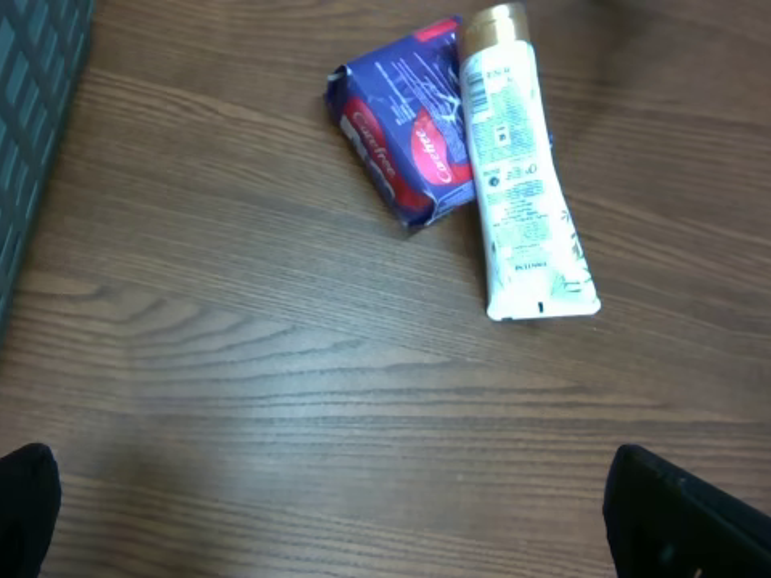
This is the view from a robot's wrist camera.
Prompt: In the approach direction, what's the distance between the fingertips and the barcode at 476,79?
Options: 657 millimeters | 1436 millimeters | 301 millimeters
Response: 301 millimeters

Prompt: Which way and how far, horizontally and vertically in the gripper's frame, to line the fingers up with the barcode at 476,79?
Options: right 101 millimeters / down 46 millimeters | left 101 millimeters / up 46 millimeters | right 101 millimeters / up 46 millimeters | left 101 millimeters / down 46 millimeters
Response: right 101 millimeters / up 46 millimeters

